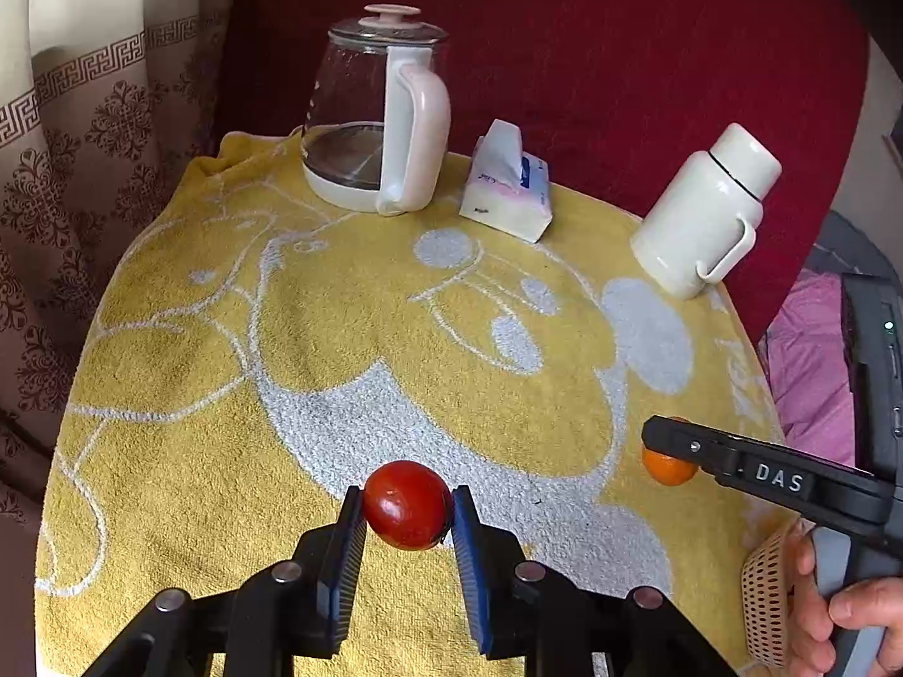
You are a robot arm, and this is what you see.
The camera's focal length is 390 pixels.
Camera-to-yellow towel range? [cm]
27.0

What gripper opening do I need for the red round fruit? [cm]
2.7

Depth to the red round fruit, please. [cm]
11.0

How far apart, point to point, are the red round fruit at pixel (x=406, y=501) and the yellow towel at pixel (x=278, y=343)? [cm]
19.7

